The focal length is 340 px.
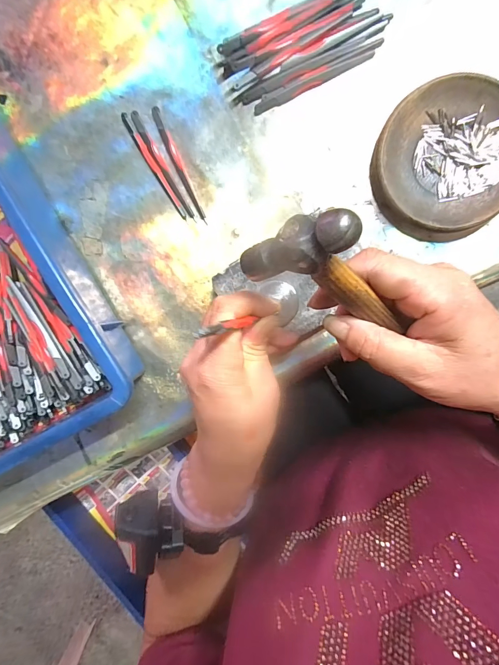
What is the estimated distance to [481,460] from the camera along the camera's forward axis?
0.759 feet

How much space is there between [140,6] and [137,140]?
0.109m

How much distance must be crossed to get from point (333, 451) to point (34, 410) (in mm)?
293

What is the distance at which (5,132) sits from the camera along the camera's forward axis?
1.058 feet

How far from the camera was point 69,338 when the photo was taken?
297 millimetres

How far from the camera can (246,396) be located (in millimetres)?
208

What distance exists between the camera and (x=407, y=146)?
0.898 feet

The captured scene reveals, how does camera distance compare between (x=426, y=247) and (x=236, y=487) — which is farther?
(x=426, y=247)

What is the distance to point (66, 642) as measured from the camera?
1.067 meters

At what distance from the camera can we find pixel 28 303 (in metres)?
0.298

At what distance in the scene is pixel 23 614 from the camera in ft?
3.639

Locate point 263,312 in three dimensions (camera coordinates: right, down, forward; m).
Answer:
(0.009, -0.013, 0.213)

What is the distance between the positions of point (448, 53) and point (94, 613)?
4.943 ft

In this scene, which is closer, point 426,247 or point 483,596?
point 483,596

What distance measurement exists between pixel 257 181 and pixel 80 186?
0.168 meters

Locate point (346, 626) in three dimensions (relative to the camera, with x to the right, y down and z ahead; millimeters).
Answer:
(57, 173, 200)

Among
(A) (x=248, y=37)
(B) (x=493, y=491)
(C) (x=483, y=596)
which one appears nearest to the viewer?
(C) (x=483, y=596)

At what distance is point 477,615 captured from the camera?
17.5 centimetres

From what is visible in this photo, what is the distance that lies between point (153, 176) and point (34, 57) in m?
0.153

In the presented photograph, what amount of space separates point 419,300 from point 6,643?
66.82 inches

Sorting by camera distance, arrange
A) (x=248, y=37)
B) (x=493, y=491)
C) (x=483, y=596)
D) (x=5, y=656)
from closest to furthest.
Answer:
(x=483, y=596) → (x=493, y=491) → (x=248, y=37) → (x=5, y=656)

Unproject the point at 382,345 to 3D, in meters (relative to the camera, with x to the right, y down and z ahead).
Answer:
(0.071, 0.007, 0.181)

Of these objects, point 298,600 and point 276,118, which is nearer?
point 298,600
